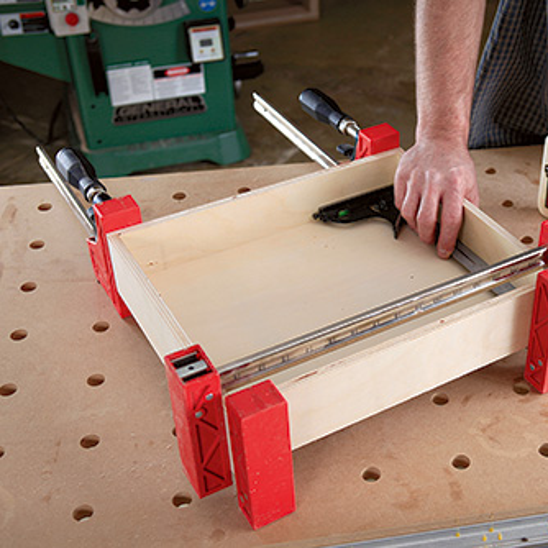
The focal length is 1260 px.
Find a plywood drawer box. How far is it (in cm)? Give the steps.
Location: (314, 289)
Edge pixels: (114, 260), (527, 328)
Span in the image = √((527 - 114)² + (328 - 260)²) = 419 px
Real span ≈ 52.6 cm
Depth = focal length · real span / span in the image = 1260 · 52.6 / 419 = 158.2 cm
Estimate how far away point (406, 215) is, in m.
1.685
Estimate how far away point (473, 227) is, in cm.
165.4
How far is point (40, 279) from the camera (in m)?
1.661
